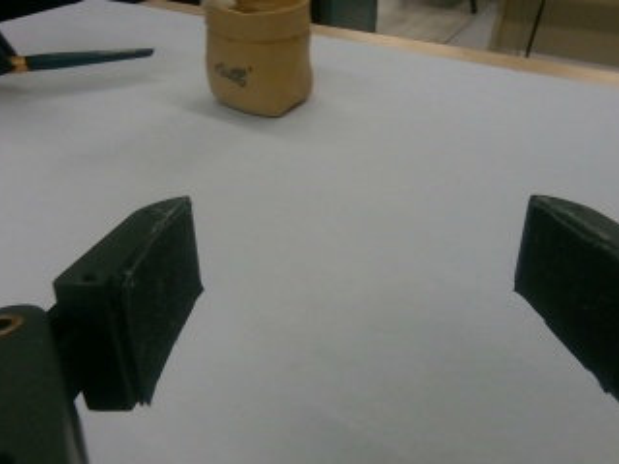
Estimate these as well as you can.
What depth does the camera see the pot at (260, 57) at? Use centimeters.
30.0 centimetres
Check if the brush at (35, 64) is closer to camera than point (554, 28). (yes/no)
yes
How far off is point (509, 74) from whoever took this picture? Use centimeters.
38.4 centimetres
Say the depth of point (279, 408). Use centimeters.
15.9 centimetres
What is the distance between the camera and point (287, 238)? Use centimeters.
22.9 centimetres
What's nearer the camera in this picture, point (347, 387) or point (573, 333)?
point (573, 333)
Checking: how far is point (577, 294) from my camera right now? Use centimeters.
8.3 centimetres
